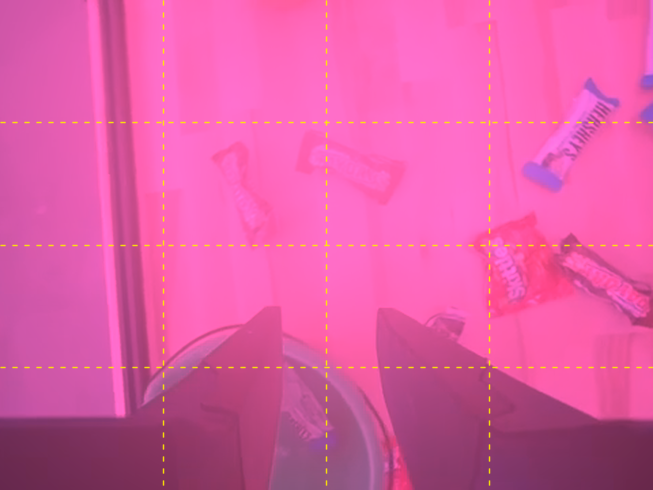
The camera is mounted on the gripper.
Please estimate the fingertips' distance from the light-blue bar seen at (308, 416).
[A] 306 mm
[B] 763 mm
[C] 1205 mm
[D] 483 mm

A

